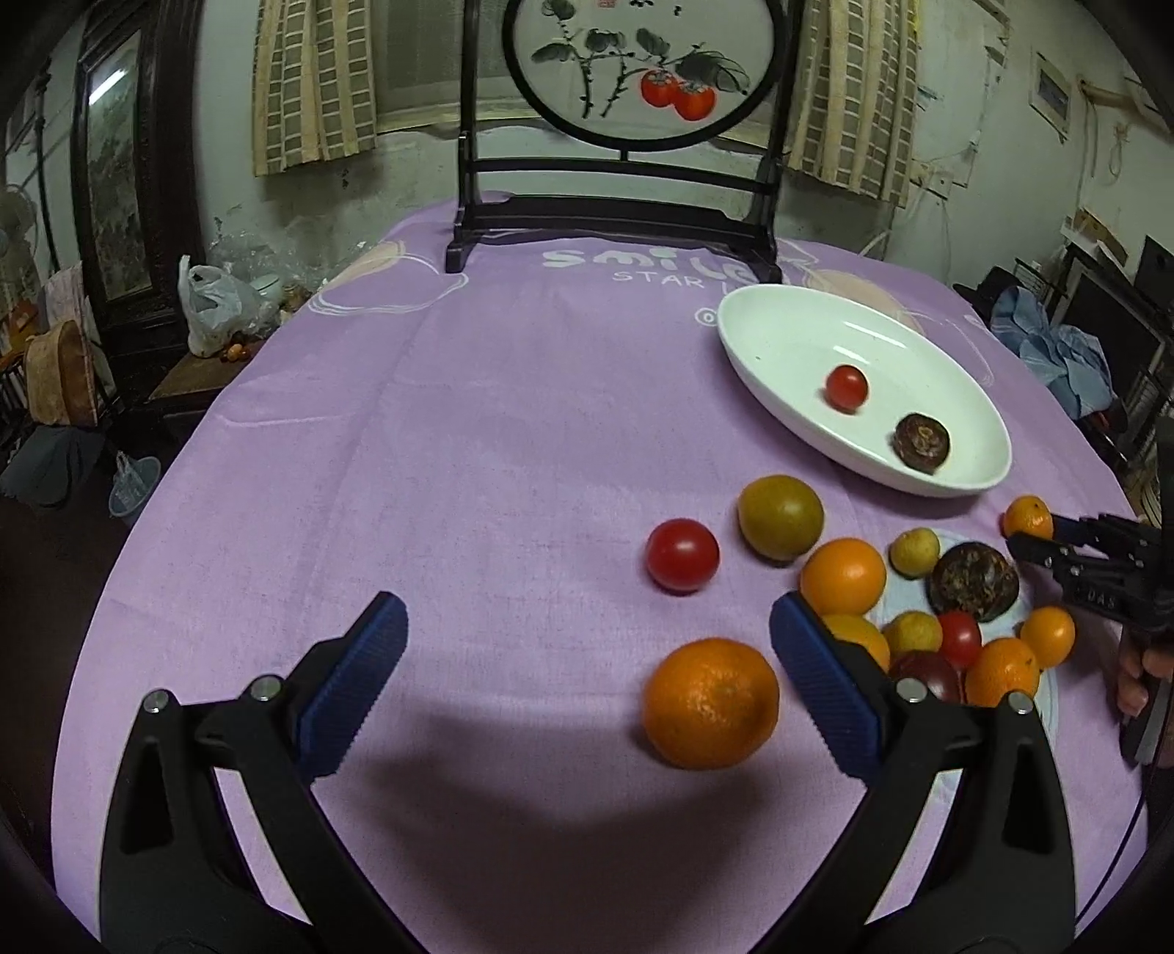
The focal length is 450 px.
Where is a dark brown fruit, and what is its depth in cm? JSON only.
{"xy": [919, 439], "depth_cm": 22.4}
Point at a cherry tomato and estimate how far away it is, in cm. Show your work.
Location: (682, 555)
Edges: (654, 528), (707, 581)
Span in the image = √((707 - 654)² + (581 - 528)²) = 75 px
Physical span ≈ 3.0 cm
Distance from the camera = focal length × physical span / span in the image = 450 × 3.0 / 75 = 18.0 cm
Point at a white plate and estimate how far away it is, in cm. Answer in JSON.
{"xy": [784, 336], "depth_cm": 33.6}
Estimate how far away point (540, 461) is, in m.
0.223
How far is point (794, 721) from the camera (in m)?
0.138
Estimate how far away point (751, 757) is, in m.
0.129
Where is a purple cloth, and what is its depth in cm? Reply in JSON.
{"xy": [478, 445], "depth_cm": 22.7}
